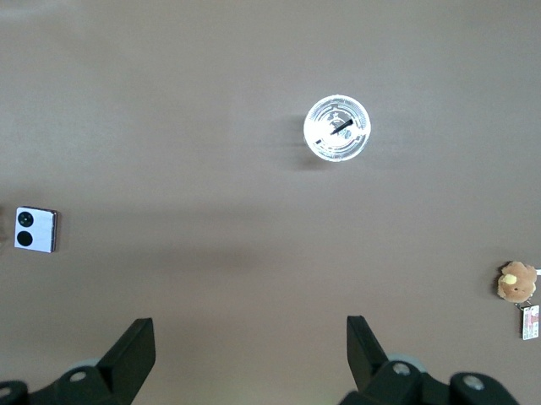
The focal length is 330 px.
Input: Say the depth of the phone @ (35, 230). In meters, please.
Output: About 0.651 meters
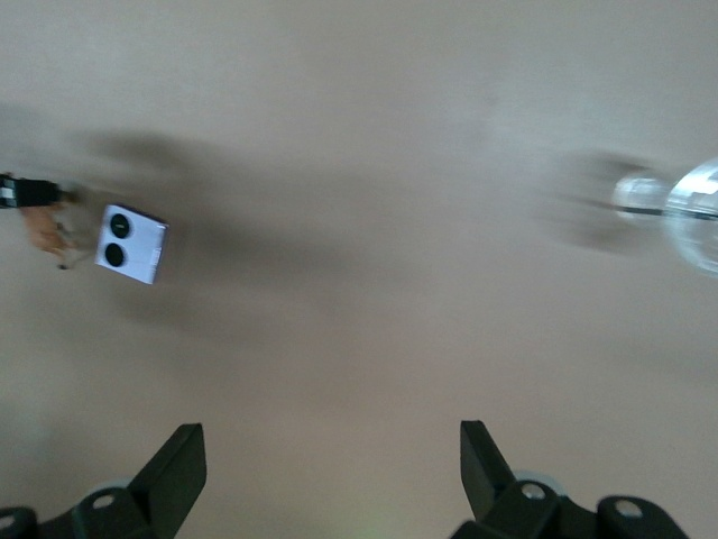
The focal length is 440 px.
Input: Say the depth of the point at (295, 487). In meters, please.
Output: About 0.632 meters
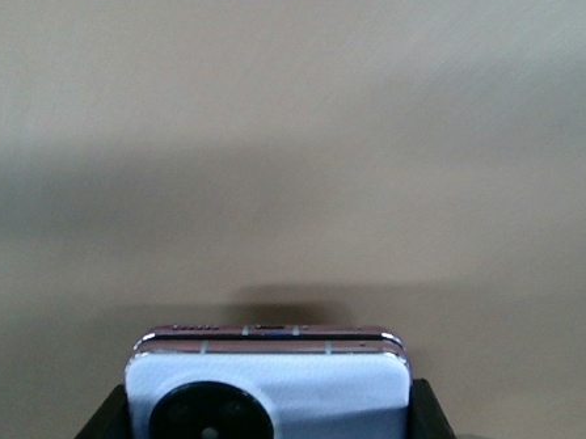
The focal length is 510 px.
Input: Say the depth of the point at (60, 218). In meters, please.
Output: About 0.176 meters
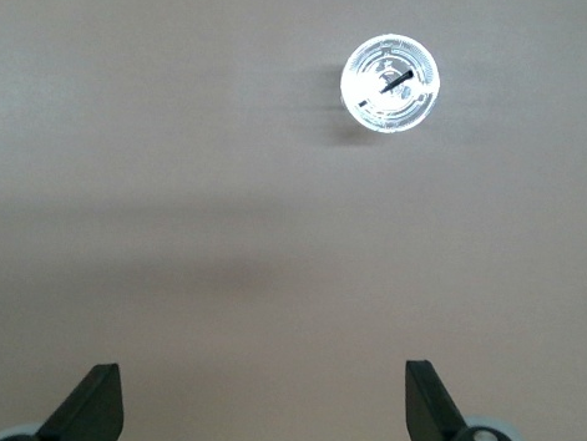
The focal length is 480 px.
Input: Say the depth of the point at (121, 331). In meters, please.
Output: About 0.690 meters
